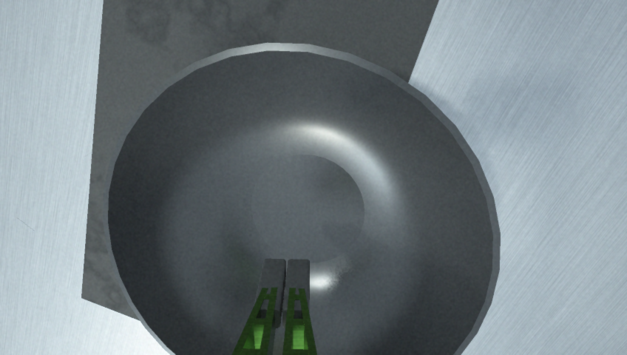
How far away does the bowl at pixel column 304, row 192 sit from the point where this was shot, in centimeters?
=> 21.1 centimeters.
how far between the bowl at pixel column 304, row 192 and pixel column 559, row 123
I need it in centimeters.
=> 15.9 centimeters.
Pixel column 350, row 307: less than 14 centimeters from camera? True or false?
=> False.
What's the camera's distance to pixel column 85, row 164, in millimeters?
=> 240 millimeters.
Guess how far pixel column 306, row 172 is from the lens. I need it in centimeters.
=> 20.7 centimeters.
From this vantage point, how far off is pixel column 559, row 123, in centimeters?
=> 17.9 centimeters.
